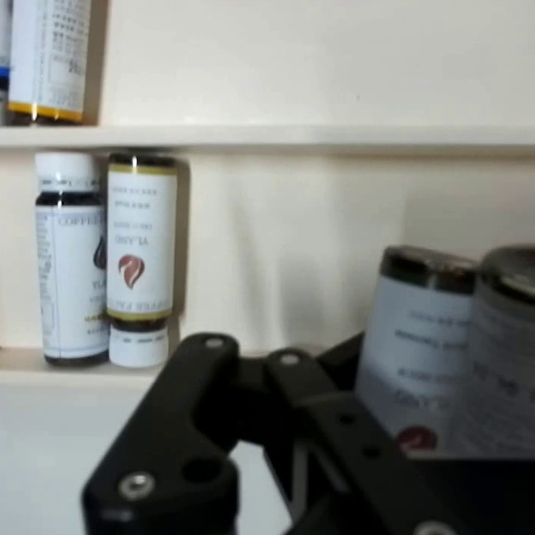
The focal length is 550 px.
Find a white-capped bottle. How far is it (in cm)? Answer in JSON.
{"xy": [70, 211], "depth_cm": 19.8}
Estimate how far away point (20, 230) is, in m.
0.22
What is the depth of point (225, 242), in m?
0.22
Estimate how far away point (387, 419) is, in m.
0.12
